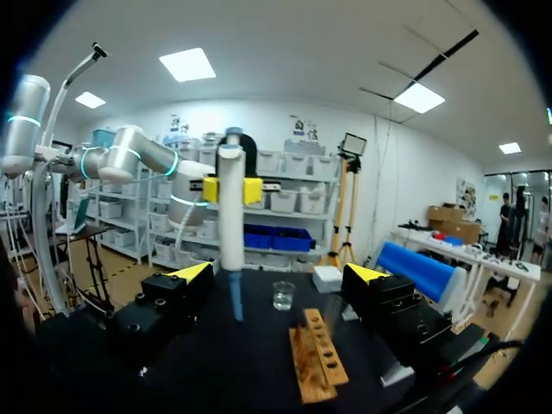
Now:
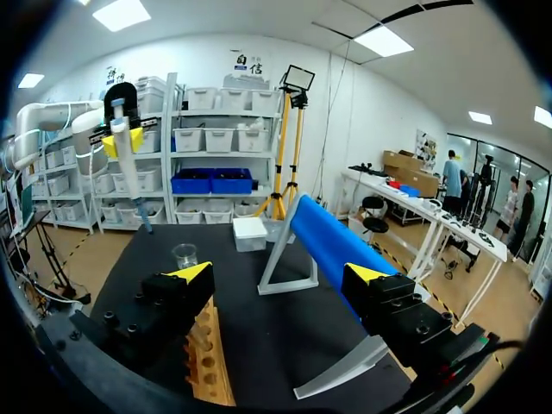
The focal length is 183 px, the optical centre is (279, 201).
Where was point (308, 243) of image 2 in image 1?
[393, 269]
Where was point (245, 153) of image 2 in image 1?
[305, 214]
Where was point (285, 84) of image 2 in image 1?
[342, 151]
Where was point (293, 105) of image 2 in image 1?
[348, 170]
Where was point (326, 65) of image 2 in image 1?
[373, 128]
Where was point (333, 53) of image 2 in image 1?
[377, 116]
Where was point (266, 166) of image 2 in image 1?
[322, 228]
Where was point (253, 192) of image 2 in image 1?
[311, 251]
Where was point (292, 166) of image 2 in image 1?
[348, 227]
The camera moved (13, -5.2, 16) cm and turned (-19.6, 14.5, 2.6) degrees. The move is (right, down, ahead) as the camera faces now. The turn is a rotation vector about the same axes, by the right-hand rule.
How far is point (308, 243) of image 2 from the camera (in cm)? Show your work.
In image 1: (393, 269)
Lens distortion: too large to triangulate
Depth by eye ≈ 28.7 cm
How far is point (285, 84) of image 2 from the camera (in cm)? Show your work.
In image 1: (342, 151)
Lens distortion: too large to triangulate
Depth by eye ≈ 139.9 cm
